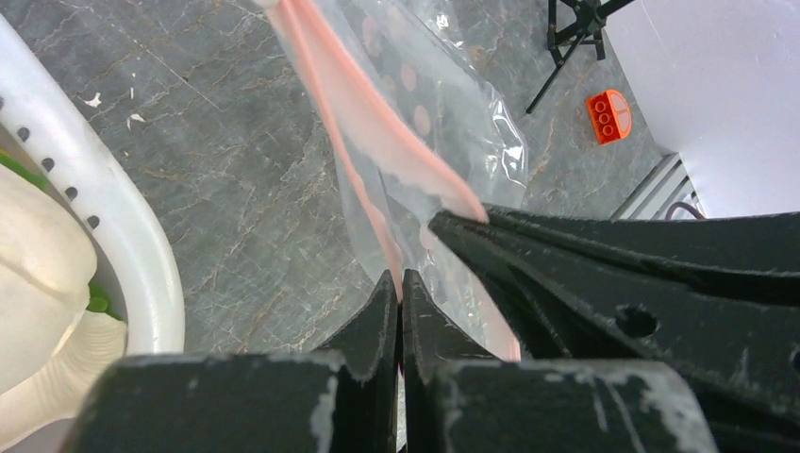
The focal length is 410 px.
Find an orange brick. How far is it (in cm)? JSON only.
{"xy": [608, 115], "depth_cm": 52.1}
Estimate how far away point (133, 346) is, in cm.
14.6
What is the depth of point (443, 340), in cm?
8.4
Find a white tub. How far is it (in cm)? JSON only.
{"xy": [142, 256], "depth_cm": 14.7}
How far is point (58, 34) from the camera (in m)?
0.261
